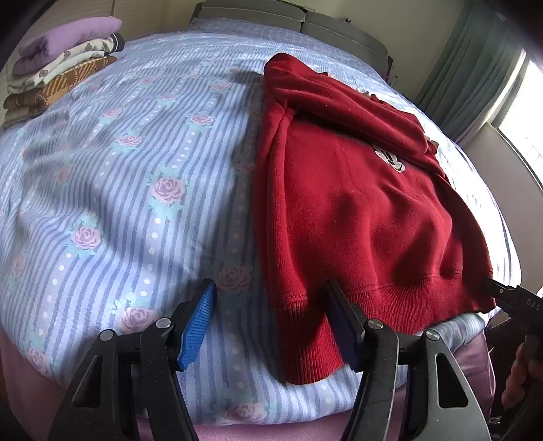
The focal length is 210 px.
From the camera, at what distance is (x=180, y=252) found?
0.354ft

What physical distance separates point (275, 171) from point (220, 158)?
0.05 metres

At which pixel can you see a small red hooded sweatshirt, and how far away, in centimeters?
[359,203], 15.5 centimeters

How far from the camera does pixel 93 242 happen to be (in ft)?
0.29

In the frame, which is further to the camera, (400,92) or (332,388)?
(400,92)

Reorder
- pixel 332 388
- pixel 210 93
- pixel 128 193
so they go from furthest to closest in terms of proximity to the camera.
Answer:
pixel 210 93 > pixel 128 193 > pixel 332 388

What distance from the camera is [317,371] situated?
0.09 metres

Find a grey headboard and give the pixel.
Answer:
(288, 20)

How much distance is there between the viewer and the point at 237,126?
175 mm

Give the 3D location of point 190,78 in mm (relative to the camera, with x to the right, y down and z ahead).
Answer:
(-106, -207, 214)

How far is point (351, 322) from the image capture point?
7.4cm

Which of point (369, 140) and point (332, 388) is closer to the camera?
point (332, 388)

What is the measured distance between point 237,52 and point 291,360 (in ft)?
1.63

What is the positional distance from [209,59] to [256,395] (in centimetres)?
44.7

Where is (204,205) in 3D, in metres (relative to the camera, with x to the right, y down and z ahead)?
(-0.041, -0.016, 0.128)

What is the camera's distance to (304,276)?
11.7 centimetres

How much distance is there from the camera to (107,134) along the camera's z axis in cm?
13.0

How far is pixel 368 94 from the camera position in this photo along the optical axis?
31.4cm

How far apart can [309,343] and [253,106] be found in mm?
226
